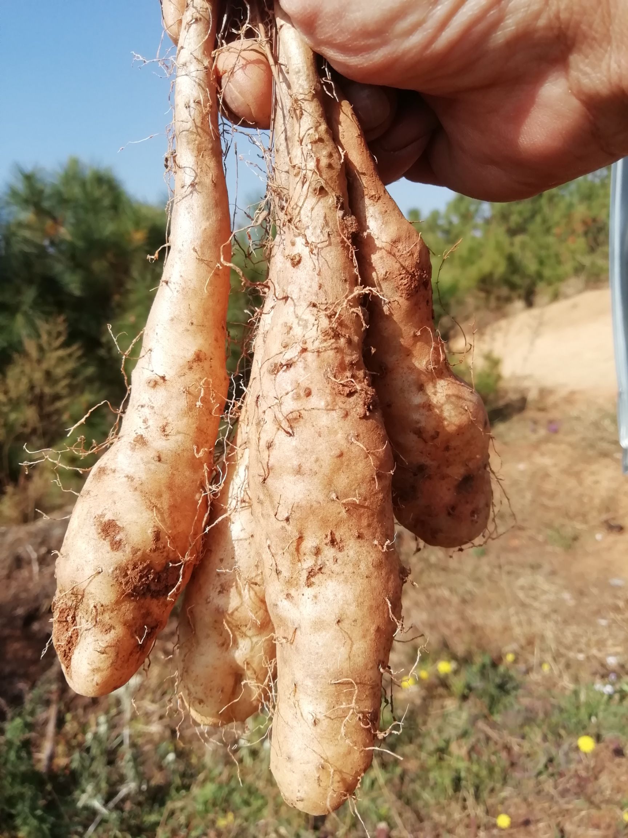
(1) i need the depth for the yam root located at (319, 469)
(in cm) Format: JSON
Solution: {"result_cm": 24.3}
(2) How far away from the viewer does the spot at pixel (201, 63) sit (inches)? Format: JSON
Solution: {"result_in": 10.8}
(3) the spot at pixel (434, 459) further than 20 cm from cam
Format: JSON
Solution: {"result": true}
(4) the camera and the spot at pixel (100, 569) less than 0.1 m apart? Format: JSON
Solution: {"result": false}
